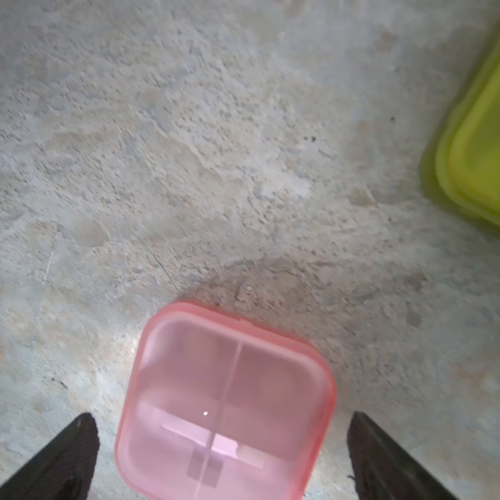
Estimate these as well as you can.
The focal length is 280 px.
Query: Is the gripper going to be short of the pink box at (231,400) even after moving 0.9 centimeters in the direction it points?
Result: yes
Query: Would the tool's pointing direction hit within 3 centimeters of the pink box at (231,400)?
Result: yes
